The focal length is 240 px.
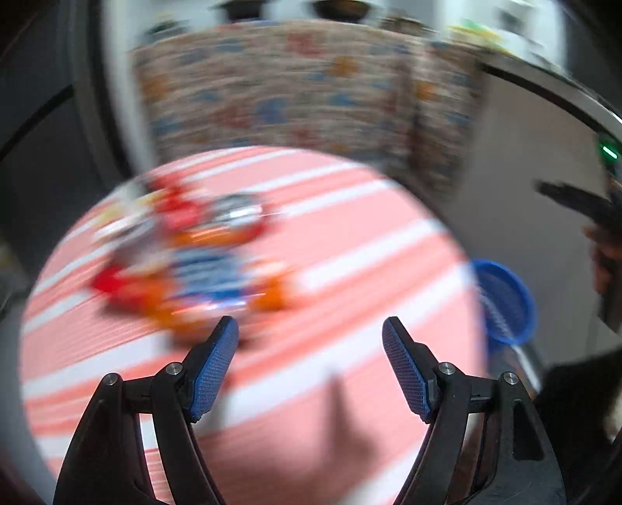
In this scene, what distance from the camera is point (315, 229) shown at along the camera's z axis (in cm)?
32.4

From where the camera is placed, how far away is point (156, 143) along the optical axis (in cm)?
59.5

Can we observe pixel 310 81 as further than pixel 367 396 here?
Yes

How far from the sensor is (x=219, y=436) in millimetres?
155

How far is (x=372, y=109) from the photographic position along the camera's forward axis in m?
0.71

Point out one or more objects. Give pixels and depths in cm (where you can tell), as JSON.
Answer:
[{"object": "blue basket", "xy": [505, 303]}, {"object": "pink-and-white striped cloth", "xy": [350, 241], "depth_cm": 31.5}]

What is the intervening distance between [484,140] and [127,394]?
0.94 m

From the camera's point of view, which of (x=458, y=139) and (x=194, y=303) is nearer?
(x=194, y=303)

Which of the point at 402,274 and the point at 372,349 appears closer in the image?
the point at 372,349

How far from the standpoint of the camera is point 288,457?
0.481 ft

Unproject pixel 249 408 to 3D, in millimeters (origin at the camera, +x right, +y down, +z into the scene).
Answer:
(-51, 129, 174)

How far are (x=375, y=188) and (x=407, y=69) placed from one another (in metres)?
0.61

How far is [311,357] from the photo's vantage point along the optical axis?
8.34 inches

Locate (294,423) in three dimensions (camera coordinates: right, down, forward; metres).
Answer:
(-0.013, 0.138, 0.167)

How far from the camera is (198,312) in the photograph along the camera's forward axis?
17.4 cm

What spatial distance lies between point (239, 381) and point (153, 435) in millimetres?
104

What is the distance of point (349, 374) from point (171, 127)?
2.591 feet

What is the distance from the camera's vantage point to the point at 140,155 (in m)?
0.55
